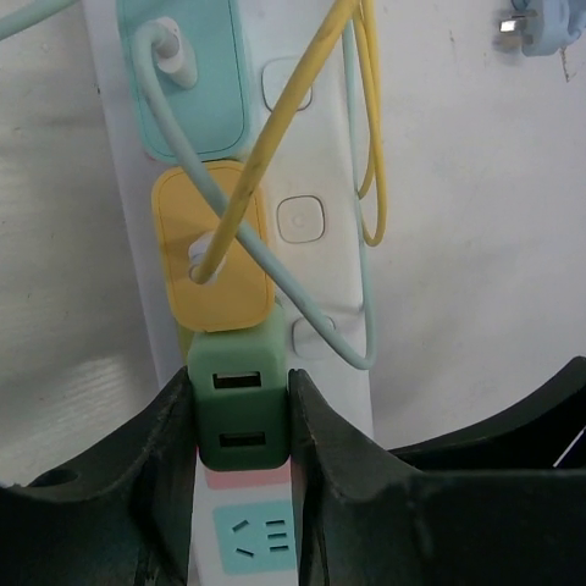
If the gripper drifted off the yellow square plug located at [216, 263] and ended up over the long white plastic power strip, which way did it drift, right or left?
right
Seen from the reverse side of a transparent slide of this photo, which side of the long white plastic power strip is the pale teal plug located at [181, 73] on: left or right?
right
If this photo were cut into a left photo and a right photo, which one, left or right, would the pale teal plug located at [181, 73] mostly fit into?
left
